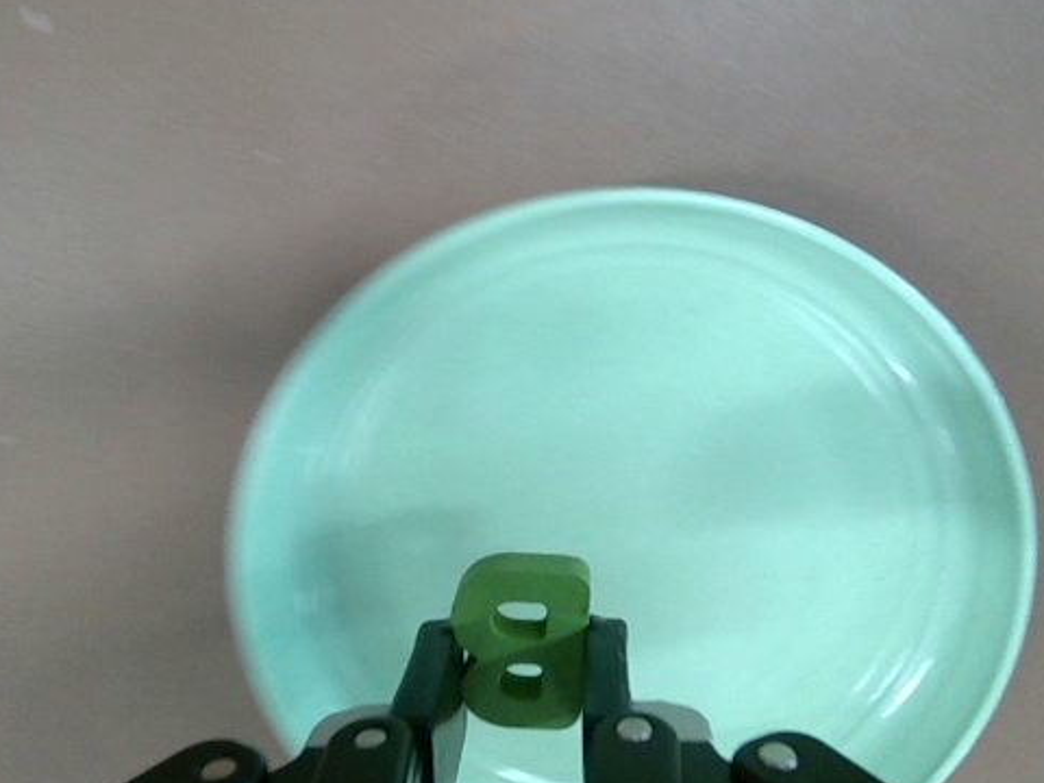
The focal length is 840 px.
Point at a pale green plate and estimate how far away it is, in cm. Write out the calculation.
Pixel: (670, 388)
Endpoints: (248, 450), (1033, 513)
Size in pixels = √((1033 - 248)² + (513 - 450)²) = 788 px
True size ≈ 18.9 cm
Distance from the camera = focal length × true size / size in pixels = 840 × 18.9 / 788 = 20.1 cm
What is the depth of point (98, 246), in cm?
21.5
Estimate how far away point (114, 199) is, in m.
0.212
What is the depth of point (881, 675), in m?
0.231
